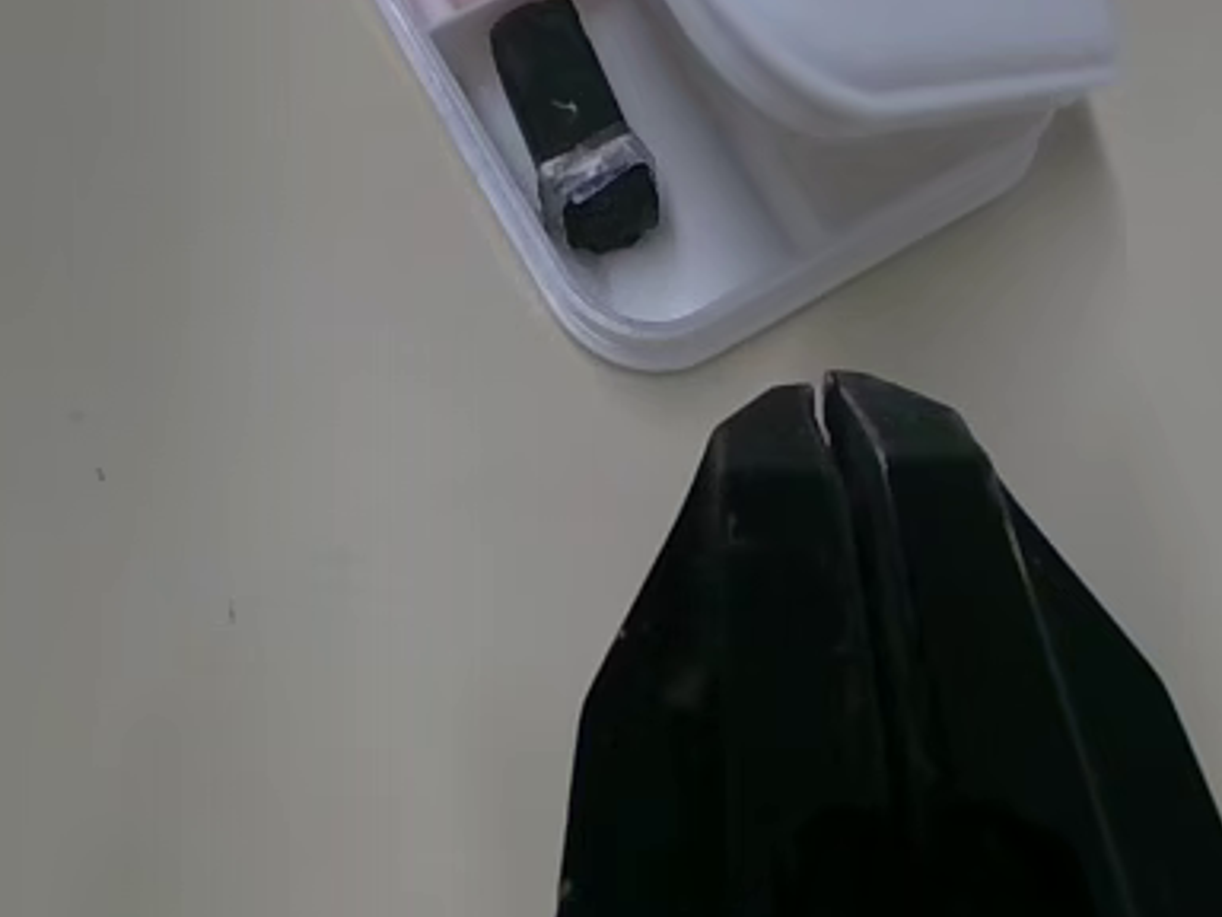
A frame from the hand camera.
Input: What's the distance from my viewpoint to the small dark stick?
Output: 7.3 in.
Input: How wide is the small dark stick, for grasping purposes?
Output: 0.6 in.
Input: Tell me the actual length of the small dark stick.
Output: 1.6 in.
